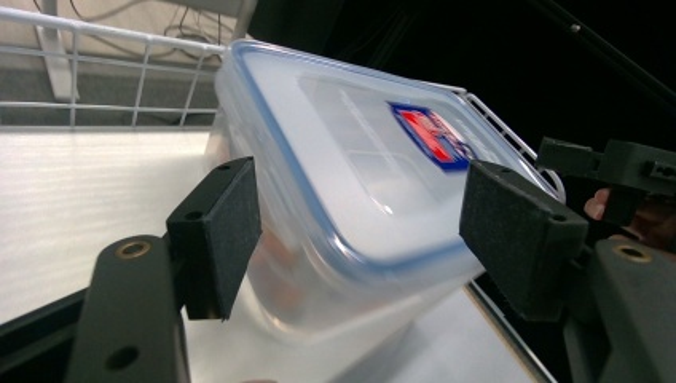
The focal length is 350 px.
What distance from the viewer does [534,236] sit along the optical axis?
0.076 meters

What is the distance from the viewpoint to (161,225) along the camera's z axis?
36.3 centimetres

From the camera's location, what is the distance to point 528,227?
0.078m

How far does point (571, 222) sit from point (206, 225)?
7.6 cm

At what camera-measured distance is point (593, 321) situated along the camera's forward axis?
0.216ft

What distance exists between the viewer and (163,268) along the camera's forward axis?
64 millimetres

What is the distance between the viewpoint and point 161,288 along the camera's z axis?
0.060 meters

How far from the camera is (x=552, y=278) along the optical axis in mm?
76

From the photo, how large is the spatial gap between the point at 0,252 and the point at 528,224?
0.374 m

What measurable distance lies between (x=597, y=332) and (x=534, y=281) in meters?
0.014

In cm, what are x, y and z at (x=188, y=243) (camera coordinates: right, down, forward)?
(-3.2, 1.1, 7.3)

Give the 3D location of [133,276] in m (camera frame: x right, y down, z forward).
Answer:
(-0.037, 0.015, 0.062)

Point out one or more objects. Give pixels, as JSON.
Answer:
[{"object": "container", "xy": [357, 208]}]

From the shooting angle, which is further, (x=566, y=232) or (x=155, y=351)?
(x=566, y=232)

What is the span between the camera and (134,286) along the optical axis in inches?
2.36

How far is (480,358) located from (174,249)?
1.692ft
